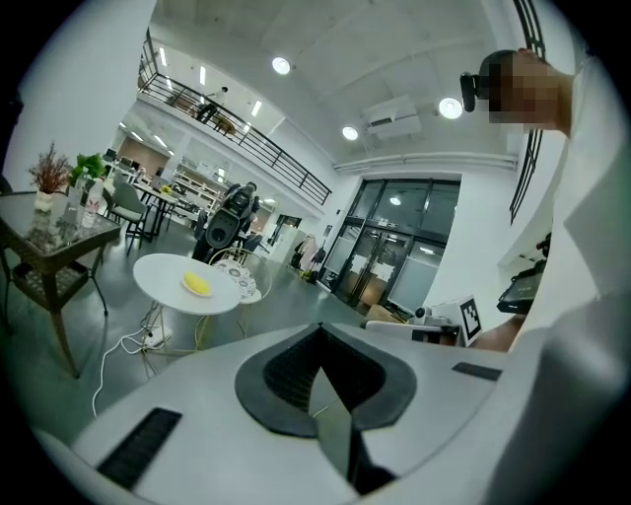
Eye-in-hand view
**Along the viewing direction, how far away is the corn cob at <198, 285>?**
around 0.50 meters

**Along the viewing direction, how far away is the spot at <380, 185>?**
around 5.04 meters

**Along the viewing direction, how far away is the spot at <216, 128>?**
around 3.48 meters

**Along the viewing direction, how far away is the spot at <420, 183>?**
around 3.94 meters

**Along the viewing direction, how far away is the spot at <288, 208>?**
around 6.15 meters

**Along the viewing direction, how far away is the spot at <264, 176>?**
around 4.48 meters

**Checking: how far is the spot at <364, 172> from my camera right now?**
around 5.22 meters

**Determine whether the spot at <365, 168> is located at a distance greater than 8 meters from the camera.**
no

